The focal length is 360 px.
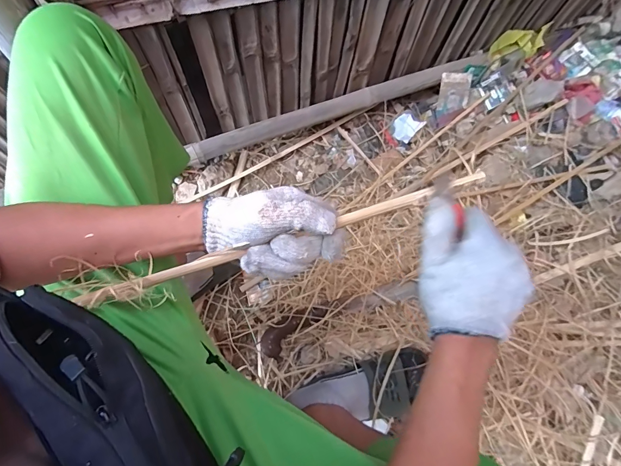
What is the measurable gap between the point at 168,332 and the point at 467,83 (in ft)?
2.961

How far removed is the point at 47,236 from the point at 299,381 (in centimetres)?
55.5

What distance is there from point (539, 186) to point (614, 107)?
1.015 ft

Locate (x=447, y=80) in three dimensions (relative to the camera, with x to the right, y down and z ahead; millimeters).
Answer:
(329, -373, 929)

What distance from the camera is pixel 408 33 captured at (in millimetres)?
811

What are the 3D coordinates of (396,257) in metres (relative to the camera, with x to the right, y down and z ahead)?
(0.182, 0.054, 0.804)

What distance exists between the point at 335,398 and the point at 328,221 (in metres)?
0.440

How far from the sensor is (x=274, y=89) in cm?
78.6

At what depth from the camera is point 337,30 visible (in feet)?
2.328

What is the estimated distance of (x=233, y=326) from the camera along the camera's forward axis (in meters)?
0.767

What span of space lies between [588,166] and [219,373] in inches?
36.79

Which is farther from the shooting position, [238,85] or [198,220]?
[238,85]

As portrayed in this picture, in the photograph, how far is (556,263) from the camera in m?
0.843

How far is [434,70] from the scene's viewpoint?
0.940m

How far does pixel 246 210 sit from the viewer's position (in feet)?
1.168

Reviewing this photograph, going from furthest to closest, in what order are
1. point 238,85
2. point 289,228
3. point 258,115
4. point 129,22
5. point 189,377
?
point 258,115 > point 238,85 > point 129,22 > point 189,377 > point 289,228

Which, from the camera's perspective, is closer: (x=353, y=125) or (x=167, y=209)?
(x=167, y=209)

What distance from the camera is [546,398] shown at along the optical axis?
743 millimetres

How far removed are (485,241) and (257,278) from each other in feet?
1.791

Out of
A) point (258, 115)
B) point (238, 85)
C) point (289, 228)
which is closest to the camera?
point (289, 228)

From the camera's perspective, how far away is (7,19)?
431mm

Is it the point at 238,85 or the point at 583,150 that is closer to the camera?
the point at 238,85

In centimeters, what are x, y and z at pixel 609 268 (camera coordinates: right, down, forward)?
(62.9, 7.8, 83.1)
